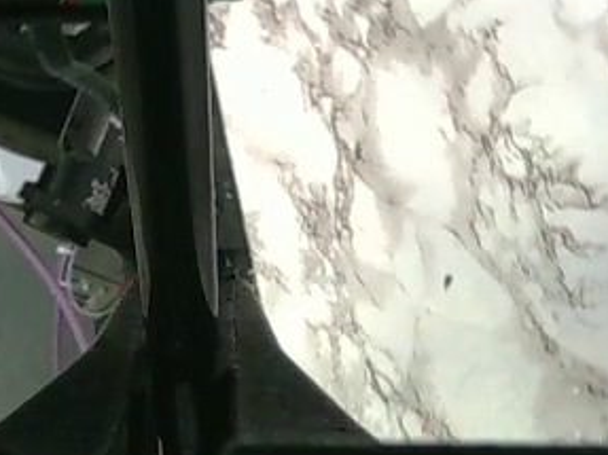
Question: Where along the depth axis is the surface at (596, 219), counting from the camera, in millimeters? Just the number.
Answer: 465

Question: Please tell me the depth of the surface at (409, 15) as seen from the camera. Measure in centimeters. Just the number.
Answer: 58.9

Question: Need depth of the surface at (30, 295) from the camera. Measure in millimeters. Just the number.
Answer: 722

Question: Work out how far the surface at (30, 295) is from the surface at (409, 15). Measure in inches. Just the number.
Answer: 15.8

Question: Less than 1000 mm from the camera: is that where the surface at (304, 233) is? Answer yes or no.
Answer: yes

